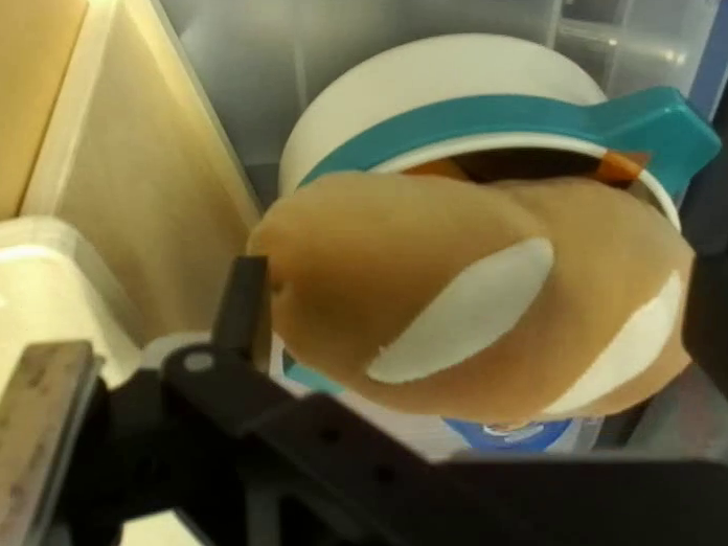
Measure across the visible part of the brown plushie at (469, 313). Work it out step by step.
True size: about 5.5 cm
Edge pixels: (468, 419), (472, 183)
Size in the image = sqrt((472 - 468)^2 + (419 - 183)^2) = 236 px
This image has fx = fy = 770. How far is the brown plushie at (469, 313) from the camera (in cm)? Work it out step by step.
Depth = focal length * true size / size in the image = 770 * 5.5 / 236 = 17.9 cm
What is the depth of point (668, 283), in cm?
18.1
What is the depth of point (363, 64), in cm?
25.1
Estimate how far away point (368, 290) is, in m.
0.17
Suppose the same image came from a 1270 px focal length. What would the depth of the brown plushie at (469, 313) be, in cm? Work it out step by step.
Depth = focal length * true size / size in the image = 1270 * 5.5 / 236 = 29.6 cm
